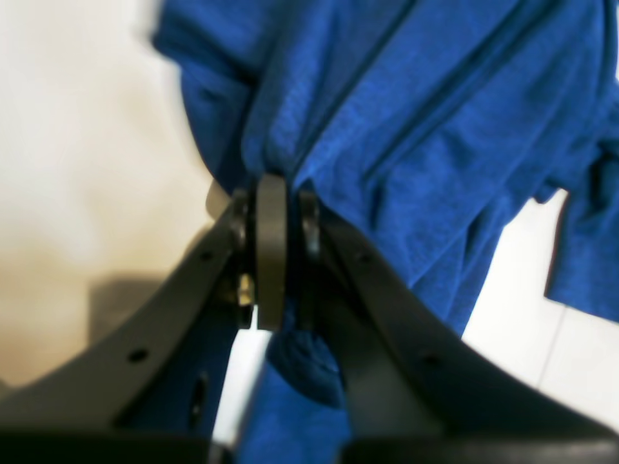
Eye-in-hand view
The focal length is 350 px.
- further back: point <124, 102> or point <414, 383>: point <124, 102>
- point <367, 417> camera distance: 7.1 centimetres
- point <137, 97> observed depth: 16.9 centimetres
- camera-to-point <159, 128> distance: 17.1 centimetres
